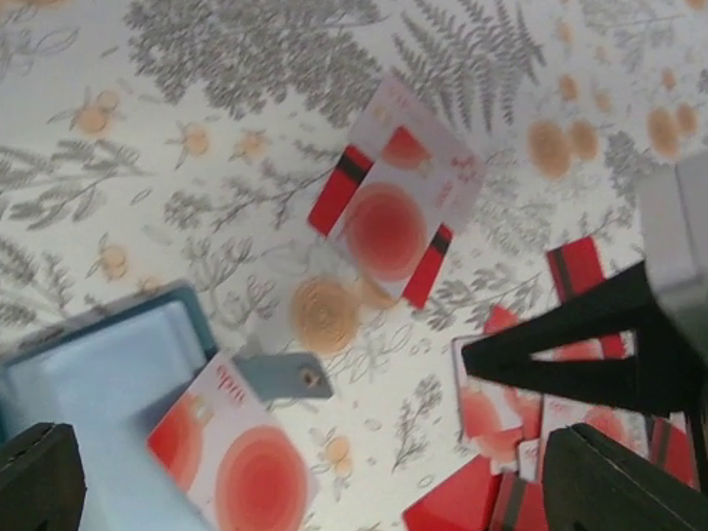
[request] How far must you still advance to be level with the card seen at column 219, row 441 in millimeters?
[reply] approximately 123 mm
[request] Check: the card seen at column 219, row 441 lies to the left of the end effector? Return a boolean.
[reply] true
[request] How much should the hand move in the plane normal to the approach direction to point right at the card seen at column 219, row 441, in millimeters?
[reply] left 39 mm; down 115 mm
